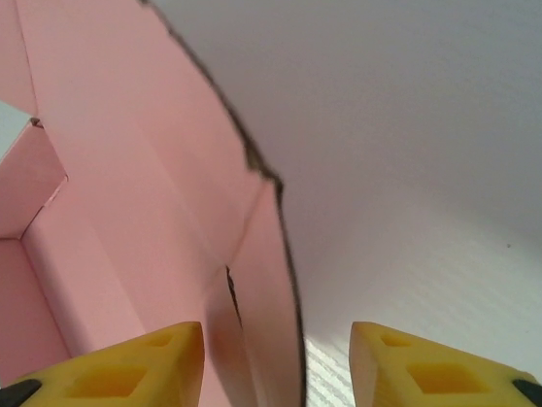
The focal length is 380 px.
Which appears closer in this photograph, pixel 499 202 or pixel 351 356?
pixel 351 356

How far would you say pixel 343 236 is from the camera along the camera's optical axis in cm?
15.1

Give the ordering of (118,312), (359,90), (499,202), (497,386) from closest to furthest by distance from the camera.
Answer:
(497,386), (499,202), (359,90), (118,312)

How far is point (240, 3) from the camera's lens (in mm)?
172

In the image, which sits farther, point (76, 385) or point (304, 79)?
point (304, 79)

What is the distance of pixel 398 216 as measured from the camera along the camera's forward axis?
0.458 ft

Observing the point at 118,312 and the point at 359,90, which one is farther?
the point at 118,312

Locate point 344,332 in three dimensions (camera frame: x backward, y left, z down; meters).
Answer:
(-0.152, -0.029, 0.051)

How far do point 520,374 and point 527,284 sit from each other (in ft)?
0.213

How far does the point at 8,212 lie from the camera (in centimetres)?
23.7

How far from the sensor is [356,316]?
14.9cm

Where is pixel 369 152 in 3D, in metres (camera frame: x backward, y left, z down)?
(-0.144, -0.038, -0.019)

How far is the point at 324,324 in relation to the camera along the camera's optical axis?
6.13 inches

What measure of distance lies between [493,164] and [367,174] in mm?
43

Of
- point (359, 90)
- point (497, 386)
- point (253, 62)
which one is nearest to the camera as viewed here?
point (497, 386)

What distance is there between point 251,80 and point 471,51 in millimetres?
90

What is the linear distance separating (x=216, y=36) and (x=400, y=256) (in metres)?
0.131

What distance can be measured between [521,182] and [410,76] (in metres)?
0.052

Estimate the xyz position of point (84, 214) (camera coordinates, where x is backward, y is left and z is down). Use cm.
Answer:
(-23.2, 11.3, 0.6)

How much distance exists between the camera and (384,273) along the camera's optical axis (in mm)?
143

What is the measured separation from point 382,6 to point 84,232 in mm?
203

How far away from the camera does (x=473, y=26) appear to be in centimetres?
12.5

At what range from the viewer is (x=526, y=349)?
0.395 feet
